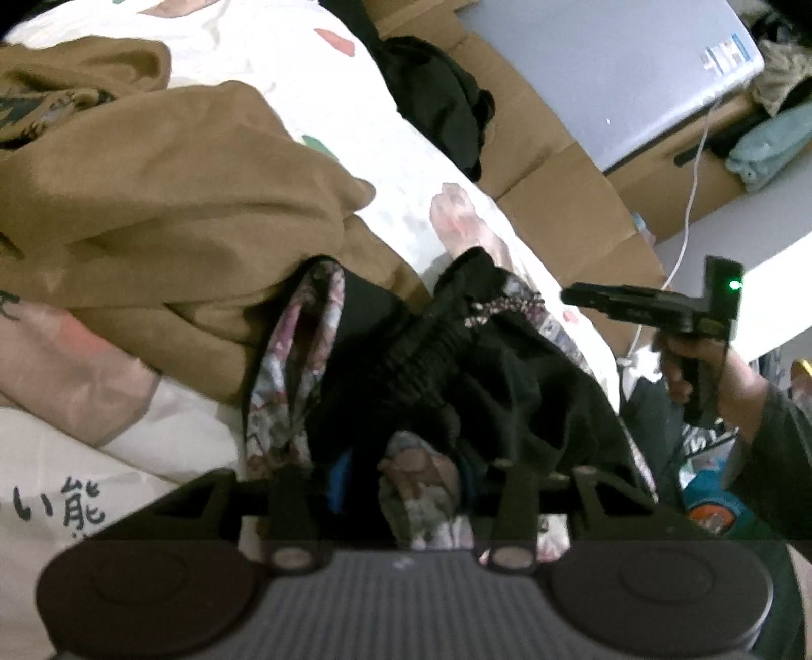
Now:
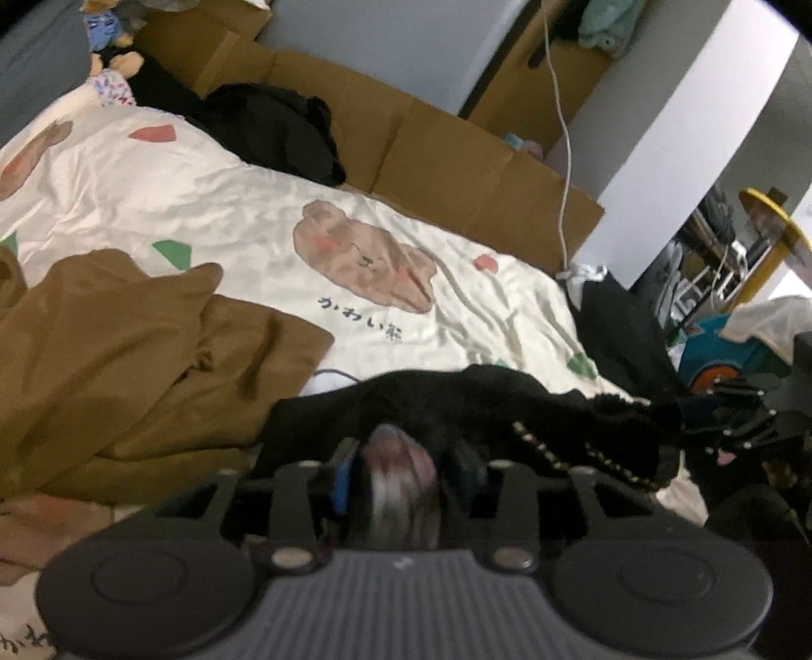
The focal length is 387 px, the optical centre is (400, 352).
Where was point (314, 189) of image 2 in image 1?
[455, 173]
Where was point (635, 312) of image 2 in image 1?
[670, 419]
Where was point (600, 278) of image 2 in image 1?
[654, 379]
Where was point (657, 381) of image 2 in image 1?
[665, 488]
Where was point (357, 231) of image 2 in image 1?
[482, 231]
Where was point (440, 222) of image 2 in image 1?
[544, 259]
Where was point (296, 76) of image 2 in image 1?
[477, 64]
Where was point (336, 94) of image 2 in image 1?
[506, 98]
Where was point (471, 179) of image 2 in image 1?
[587, 237]
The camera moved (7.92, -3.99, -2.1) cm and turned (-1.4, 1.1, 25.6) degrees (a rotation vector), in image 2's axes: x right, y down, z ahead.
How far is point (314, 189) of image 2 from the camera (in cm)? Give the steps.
Same point in image 1: (455, 173)
Lens distortion: too large to triangulate
Depth ≈ 56.3 cm
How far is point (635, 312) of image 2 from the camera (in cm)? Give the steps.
Same point in image 1: (670, 419)
Lens distortion: too large to triangulate
Depth ≈ 70.5 cm
